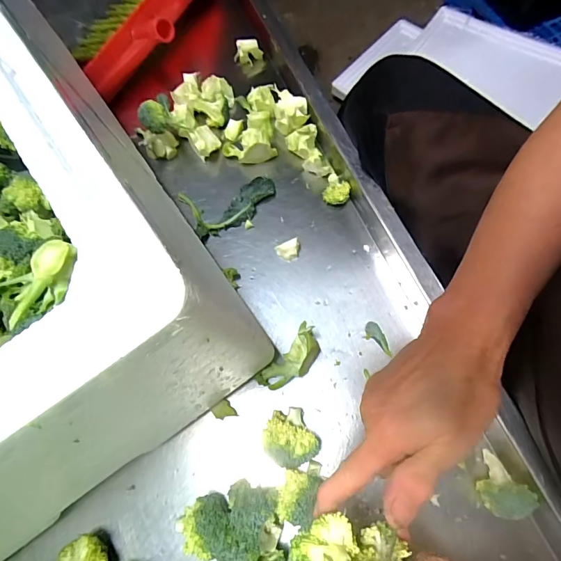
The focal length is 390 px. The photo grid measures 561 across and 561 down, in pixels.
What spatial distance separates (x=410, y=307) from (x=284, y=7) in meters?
1.784

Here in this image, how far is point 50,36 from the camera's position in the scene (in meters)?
0.493

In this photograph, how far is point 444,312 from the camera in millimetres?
268

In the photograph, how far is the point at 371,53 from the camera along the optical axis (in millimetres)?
1437

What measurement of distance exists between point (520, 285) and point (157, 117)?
43.0cm

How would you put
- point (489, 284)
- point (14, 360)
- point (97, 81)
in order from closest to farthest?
point (14, 360)
point (489, 284)
point (97, 81)

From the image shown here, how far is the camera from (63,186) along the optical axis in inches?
6.76

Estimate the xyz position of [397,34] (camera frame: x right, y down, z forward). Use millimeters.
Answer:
(424, -895, 1434)

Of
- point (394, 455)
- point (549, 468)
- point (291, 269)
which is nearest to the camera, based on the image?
point (394, 455)

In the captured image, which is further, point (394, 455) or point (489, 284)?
point (489, 284)

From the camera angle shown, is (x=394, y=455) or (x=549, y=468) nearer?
(x=394, y=455)

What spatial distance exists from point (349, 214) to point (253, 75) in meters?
0.297

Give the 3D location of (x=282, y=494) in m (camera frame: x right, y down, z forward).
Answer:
(0.001, 0.184, 0.340)

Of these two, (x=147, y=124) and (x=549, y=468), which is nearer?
(x=549, y=468)

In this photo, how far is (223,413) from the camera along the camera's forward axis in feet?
1.306

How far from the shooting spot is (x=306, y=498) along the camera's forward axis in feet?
1.100

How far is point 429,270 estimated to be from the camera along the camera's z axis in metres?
0.410

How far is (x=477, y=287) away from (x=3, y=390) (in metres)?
0.263

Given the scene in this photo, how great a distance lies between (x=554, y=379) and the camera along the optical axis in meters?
0.289

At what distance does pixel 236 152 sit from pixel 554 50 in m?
1.339

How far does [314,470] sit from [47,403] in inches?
11.39

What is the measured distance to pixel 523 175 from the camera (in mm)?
277

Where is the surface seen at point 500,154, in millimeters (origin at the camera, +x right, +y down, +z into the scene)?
(212, -121, 379)
